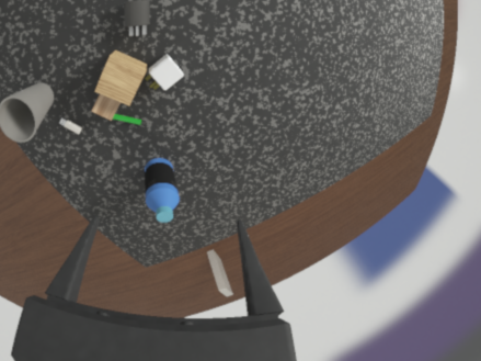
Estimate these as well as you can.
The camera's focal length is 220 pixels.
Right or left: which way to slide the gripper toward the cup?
left
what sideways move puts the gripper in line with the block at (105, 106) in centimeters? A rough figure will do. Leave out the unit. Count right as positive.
-14
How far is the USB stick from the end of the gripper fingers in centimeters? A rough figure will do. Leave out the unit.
35
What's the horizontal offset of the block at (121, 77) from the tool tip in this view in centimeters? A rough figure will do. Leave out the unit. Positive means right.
-10
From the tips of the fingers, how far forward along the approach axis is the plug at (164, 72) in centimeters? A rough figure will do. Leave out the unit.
27
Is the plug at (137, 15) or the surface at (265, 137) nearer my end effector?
plug at (137, 15)
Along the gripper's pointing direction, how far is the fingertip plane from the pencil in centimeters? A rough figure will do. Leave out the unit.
28
